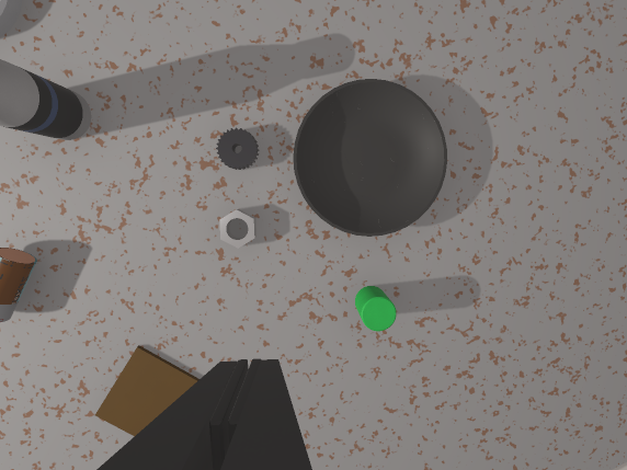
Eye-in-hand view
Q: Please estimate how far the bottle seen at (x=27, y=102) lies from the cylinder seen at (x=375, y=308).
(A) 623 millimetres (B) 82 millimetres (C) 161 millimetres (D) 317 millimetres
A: D
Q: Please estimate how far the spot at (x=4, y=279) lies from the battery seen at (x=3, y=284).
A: 4 millimetres.
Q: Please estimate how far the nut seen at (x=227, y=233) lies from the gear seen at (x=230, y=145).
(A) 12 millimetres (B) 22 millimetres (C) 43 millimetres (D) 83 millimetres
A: D
